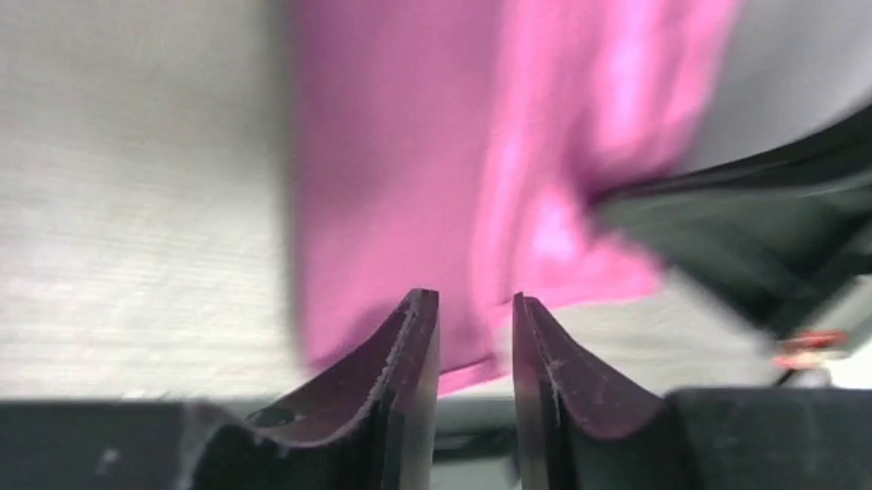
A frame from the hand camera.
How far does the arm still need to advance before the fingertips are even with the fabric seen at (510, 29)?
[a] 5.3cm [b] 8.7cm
[b]
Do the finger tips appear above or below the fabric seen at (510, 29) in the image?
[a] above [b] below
[b]
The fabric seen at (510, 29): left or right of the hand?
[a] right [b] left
[a]
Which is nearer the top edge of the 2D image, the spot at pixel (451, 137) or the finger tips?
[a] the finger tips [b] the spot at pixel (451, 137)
[b]
